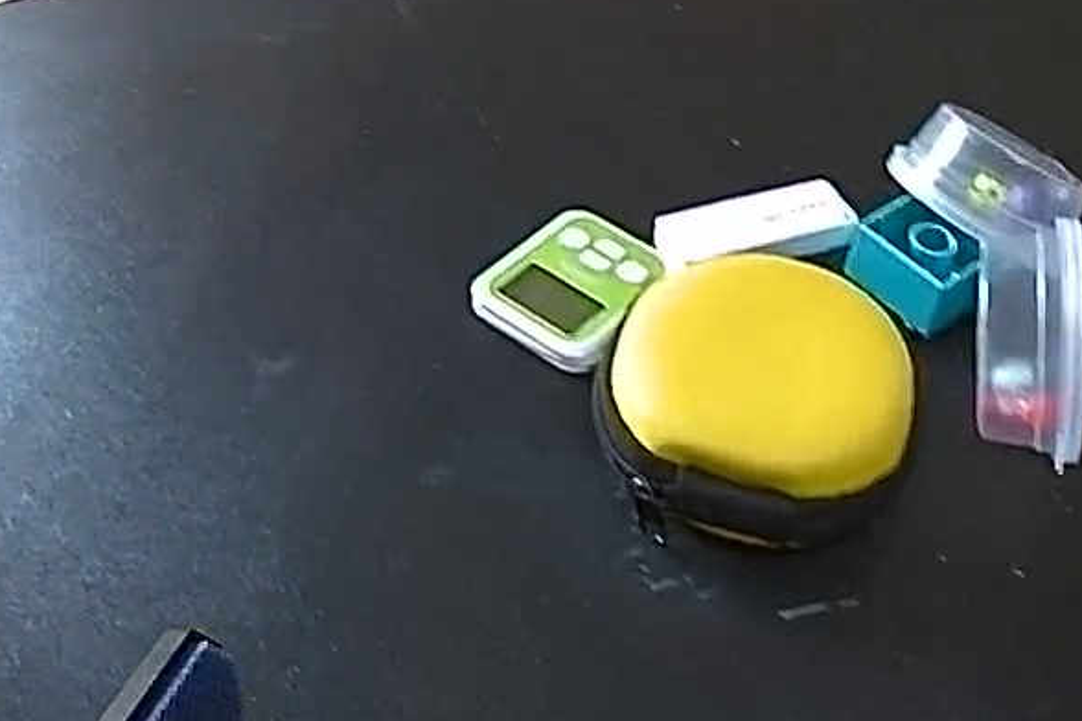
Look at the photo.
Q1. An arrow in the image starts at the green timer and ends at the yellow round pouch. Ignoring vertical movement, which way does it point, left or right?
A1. right

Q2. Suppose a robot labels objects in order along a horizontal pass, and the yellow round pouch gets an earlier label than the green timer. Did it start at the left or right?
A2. right

